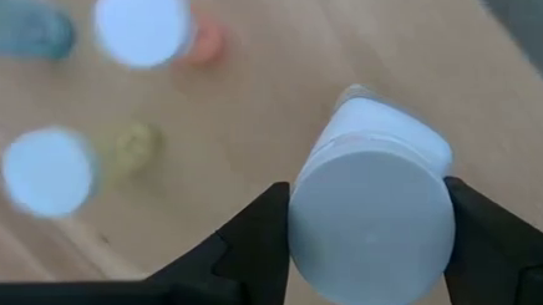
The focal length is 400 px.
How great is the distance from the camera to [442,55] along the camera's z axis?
161 millimetres

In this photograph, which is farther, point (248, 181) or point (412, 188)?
point (248, 181)

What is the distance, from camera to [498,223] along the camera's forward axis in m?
0.075

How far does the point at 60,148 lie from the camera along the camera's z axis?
0.122 meters

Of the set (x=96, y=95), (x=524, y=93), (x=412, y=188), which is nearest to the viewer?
(x=412, y=188)

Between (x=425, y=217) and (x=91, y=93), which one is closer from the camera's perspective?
(x=425, y=217)

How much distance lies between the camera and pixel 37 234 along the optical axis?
14.29 inches

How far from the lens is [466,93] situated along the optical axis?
0.164m

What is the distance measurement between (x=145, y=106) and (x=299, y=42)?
0.072m

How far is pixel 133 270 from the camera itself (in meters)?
0.361

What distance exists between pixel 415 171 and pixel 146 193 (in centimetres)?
13.6

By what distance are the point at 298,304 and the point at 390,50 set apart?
4.87 inches

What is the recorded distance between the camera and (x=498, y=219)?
3.02 inches

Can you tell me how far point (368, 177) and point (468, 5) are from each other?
112mm

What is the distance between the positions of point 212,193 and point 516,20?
3.570 ft

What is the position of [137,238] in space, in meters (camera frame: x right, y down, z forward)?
(-0.110, 0.071, 0.355)

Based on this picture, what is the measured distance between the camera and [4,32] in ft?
0.482

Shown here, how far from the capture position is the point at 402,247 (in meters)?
0.088

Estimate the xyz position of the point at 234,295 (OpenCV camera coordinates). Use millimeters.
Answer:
(-5, 21, 63)

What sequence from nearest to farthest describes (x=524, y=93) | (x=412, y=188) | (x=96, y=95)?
(x=412, y=188) < (x=524, y=93) < (x=96, y=95)

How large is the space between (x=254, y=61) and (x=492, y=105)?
104 millimetres

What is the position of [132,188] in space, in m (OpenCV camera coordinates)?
(-0.061, 0.016, 0.189)

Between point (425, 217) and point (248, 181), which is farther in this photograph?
point (248, 181)
